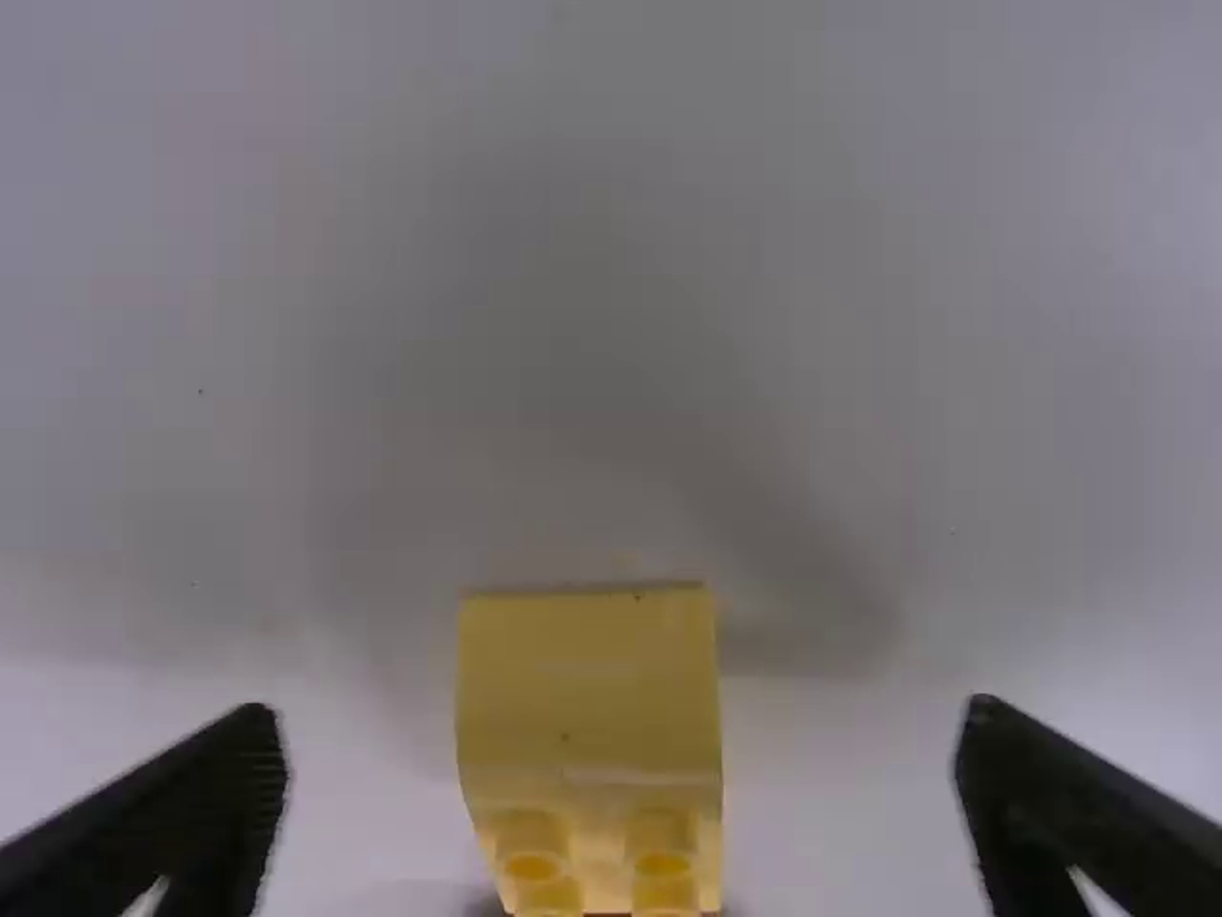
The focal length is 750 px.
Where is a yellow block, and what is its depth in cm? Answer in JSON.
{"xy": [587, 721], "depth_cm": 8.7}
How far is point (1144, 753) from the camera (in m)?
0.117
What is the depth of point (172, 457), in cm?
8.6
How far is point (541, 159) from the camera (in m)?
0.066
